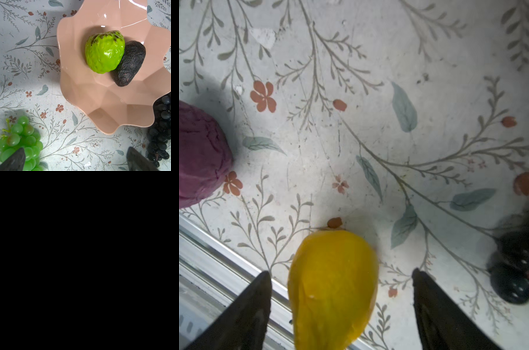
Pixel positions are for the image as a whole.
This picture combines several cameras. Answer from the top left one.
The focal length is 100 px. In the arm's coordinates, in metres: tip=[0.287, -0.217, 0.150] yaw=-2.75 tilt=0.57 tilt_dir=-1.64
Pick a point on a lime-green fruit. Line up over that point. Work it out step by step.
Lime-green fruit: pixel (104, 52)
Where the gripper would land: (57, 120)
Offset right in the picture ≈ 0.069 m
Offset up in the picture ≈ 0.118 m
Picture right, in the arm's axes = (cos(yaw), sin(yaw)) = (cos(-2.75), sin(-2.75)) = (-0.924, -0.382)
Picture up, in the arm's axes = (-sin(yaw), cos(yaw)) = (0.382, -0.924)
Move = offset right × picture right + offset up × picture up = 0.069 × (-0.924, -0.382) + 0.118 × (0.382, -0.924) = (-0.019, -0.135) m
Target = tip + move = (0.287, -0.217) + (-0.019, -0.135) = (0.268, -0.352) m
Length of the move = √((-0.019)² + (-0.135)²) = 0.136 m
Already lined up (within 0.02 m)? 0.136 ≥ 0.02, so no
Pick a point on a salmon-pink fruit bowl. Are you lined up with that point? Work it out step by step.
Salmon-pink fruit bowl: pixel (103, 103)
Where the gripper would land: (57, 120)
Offset right in the picture ≈ 0.096 m
Offset up in the picture ≈ 0.034 m
Picture right, in the arm's axes = (cos(yaw), sin(yaw)) = (cos(-2.75), sin(-2.75)) = (-0.924, -0.382)
Picture up, in the arm's axes = (-sin(yaw), cos(yaw)) = (0.382, -0.924)
Move = offset right × picture right + offset up × picture up = 0.096 × (-0.924, -0.382) + 0.034 × (0.382, -0.924) = (-0.076, -0.068) m
Target = tip + move = (0.287, -0.217) + (-0.076, -0.068) = (0.211, -0.285) m
Length of the move = √((-0.076)² + (-0.068)²) = 0.102 m
Lined up (within 0.02 m)? 0.102 ≥ 0.02, so no
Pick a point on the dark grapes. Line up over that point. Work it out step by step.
Dark grapes: pixel (166, 122)
Where the gripper would land: (57, 120)
Offset right in the picture ≈ 0.247 m
Offset up in the picture ≈ -0.011 m
Picture right, in the arm's axes = (cos(yaw), sin(yaw)) = (cos(-2.75), sin(-2.75)) = (-0.924, -0.382)
Picture up, in the arm's axes = (-sin(yaw), cos(yaw)) = (0.382, -0.924)
Move = offset right × picture right + offset up × picture up = 0.247 × (-0.924, -0.382) + (-0.011) × (0.382, -0.924) = (-0.232, -0.084) m
Target = tip + move = (0.287, -0.217) + (-0.232, -0.084) = (0.055, -0.301) m
Length of the move = √((-0.232)² + (-0.084)²) = 0.247 m
Already lined up (within 0.02 m)? 0.247 ≥ 0.02, so no
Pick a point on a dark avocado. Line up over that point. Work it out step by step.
Dark avocado: pixel (129, 64)
Where the gripper would land: (57, 120)
Offset right in the picture ≈ 0.135 m
Offset up in the picture ≈ 0.108 m
Picture right, in the arm's axes = (cos(yaw), sin(yaw)) = (cos(-2.75), sin(-2.75)) = (-0.924, -0.382)
Picture up, in the arm's axes = (-sin(yaw), cos(yaw)) = (0.382, -0.924)
Move = offset right × picture right + offset up × picture up = 0.135 × (-0.924, -0.382) + 0.108 × (0.382, -0.924) = (-0.083, -0.151) m
Target = tip + move = (0.287, -0.217) + (-0.083, -0.151) = (0.204, -0.368) m
Length of the move = √((-0.083)² + (-0.151)²) = 0.172 m
Already lined up (within 0.02 m)? 0.172 ≥ 0.02, so no
